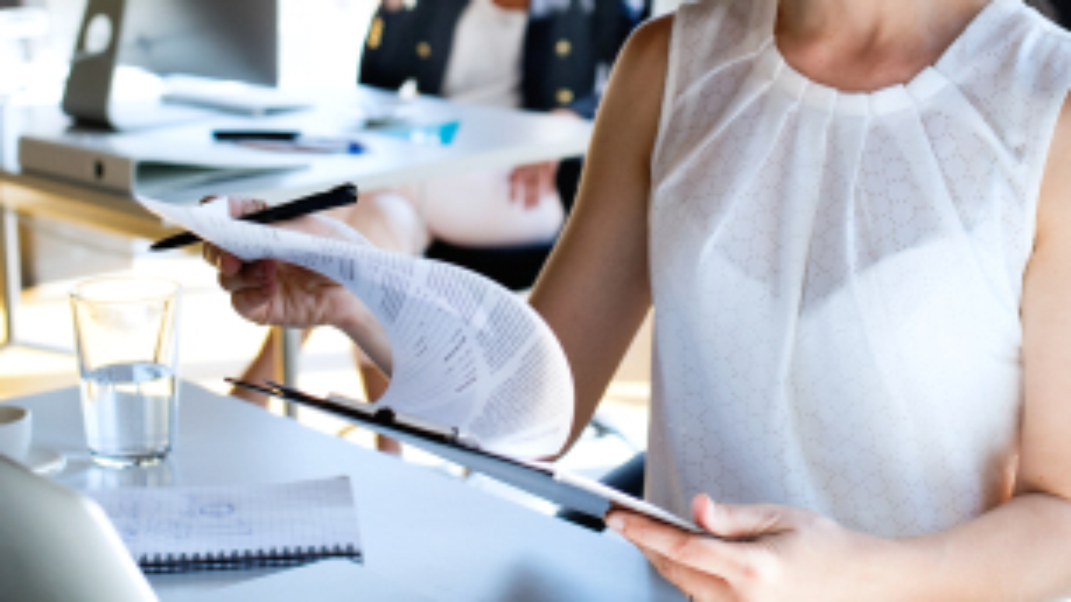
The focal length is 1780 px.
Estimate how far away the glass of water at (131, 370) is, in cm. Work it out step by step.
Edges: (124, 276), (124, 465)
Real size across the view ≈ 13.7 cm
Apparent size = 465 − 276 = 189 px
Distance = focal length × real size / apparent size = 1780 × 13.7 / 189 = 129.0 cm
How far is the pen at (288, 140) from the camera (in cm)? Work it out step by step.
Edges: (212, 136), (365, 146)
Real size across the view ≈ 22.7 cm
Apparent size = √((365 − 212)² + (146 − 136)²) = 153 px
Distance = focal length × real size / apparent size = 1780 × 22.7 / 153 = 264.1 cm
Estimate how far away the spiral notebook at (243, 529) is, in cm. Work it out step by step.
Edges: (114, 527), (356, 515)
Real size across the view ≈ 15.5 cm
Apparent size = √((356 − 114)² + (527 − 515)²) = 242 px
Distance = focal length × real size / apparent size = 1780 × 15.5 / 242 = 114.0 cm
